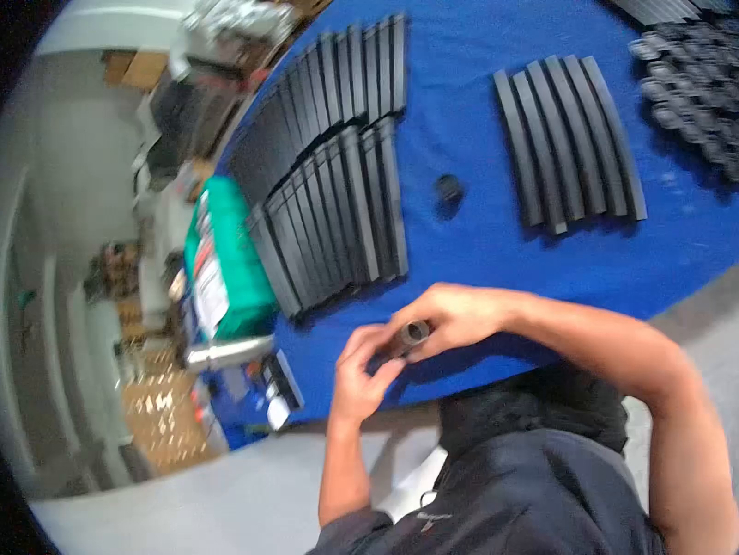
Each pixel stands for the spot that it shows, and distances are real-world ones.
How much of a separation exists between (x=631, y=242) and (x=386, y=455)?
90.7 cm

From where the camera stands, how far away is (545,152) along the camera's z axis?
0.259 meters

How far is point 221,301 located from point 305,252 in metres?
0.240

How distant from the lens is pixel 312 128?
1.494ft

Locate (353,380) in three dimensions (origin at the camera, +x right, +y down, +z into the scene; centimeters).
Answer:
(-2.2, 12.9, 34.1)

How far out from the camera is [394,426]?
3.638 feet

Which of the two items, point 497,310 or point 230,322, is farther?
point 230,322

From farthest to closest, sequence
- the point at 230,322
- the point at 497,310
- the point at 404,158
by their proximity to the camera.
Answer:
the point at 230,322, the point at 404,158, the point at 497,310

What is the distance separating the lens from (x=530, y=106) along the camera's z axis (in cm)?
26.2

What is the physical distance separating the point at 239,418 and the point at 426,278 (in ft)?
4.206

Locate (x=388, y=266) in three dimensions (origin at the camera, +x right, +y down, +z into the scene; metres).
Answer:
(0.028, -0.017, 0.423)

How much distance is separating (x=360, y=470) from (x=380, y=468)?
483mm

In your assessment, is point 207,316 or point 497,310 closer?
point 497,310

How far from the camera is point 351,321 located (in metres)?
0.503

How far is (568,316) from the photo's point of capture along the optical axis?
0.232 metres

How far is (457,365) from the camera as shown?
15.33 inches

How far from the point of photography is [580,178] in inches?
9.26

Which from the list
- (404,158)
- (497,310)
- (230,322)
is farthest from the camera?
(230,322)

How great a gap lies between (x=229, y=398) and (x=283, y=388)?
0.685m

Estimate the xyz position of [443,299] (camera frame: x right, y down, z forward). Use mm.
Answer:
(78, 23, 290)

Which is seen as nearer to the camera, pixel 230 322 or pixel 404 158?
pixel 404 158

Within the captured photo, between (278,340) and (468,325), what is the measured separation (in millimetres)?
525

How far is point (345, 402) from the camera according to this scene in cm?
34.0
